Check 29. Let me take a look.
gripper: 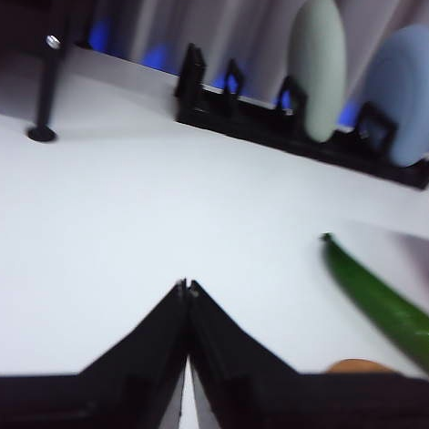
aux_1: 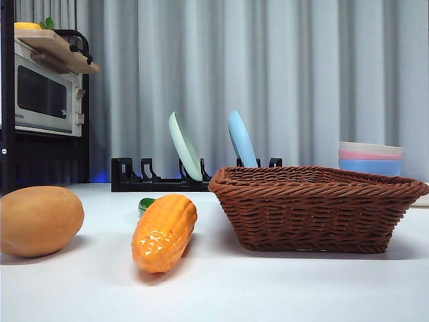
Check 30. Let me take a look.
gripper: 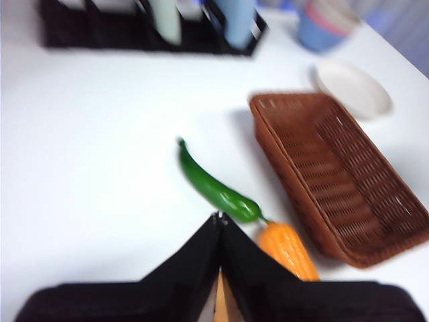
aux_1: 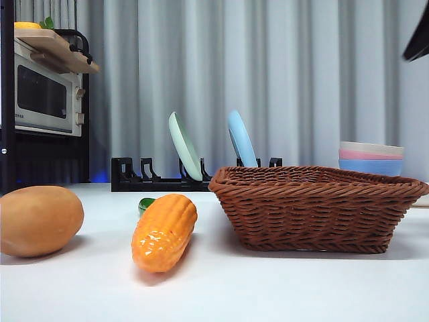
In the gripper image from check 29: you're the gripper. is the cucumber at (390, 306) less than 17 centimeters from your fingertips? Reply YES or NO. NO
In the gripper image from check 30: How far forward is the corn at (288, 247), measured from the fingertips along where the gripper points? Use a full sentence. For the fingertips to be even with the corn at (288, 247), the arm must advance 16.4 centimeters.
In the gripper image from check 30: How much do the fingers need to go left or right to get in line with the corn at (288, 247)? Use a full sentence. The lateral shift required before the jaws line up with the corn at (288, 247) is 7.5 centimeters right.
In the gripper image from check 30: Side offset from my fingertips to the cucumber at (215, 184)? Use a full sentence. Measured sideways from the fingers, the position of the cucumber at (215, 184) is 0.5 centimeters left.
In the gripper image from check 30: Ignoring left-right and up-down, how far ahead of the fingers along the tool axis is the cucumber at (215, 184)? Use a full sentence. Moving straight along its axis, the tool tip reaches the level of the cucumber at (215, 184) after 24.0 centimeters.
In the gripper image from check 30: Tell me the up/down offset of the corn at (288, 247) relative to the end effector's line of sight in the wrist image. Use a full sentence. Looking through the wrist camera, the vertical separation between the gripper's forward line and the corn at (288, 247) is 13.3 centimeters down.
